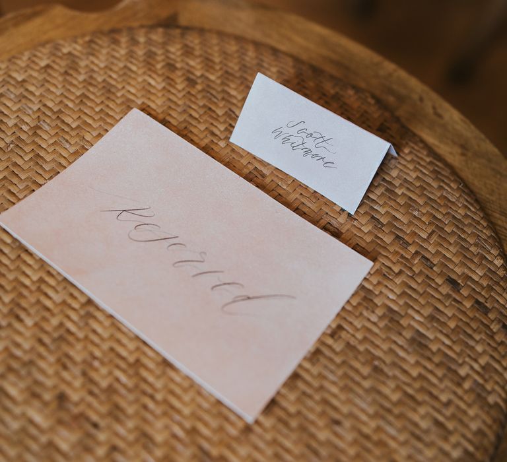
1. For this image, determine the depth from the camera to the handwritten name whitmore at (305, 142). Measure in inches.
That's 17.7 inches.
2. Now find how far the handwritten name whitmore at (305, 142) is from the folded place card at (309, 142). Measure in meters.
Somewhere around 0.002 meters.
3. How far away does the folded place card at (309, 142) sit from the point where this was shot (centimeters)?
Depth: 44.9 centimeters.
